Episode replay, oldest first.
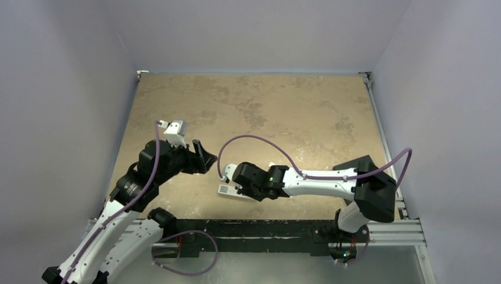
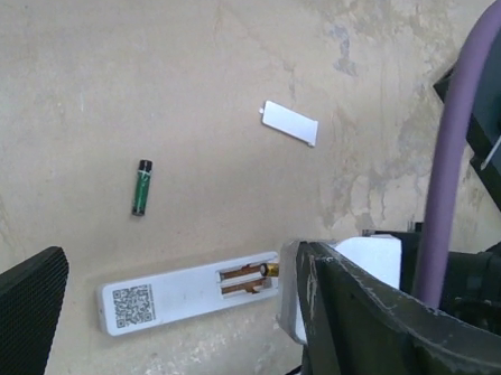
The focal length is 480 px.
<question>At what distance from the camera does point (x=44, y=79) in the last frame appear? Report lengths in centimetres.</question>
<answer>approximately 34cm</answer>
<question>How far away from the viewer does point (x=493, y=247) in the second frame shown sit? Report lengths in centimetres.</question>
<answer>approximately 59cm</answer>
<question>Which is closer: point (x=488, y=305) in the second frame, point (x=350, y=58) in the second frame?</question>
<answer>point (x=488, y=305) in the second frame</answer>
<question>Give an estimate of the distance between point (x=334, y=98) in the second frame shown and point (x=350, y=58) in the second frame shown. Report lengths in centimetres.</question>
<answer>approximately 6cm</answer>
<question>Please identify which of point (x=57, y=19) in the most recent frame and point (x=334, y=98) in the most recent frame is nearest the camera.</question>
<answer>point (x=57, y=19) in the most recent frame</answer>
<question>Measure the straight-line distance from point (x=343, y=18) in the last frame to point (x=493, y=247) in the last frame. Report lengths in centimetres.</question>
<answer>approximately 32cm</answer>
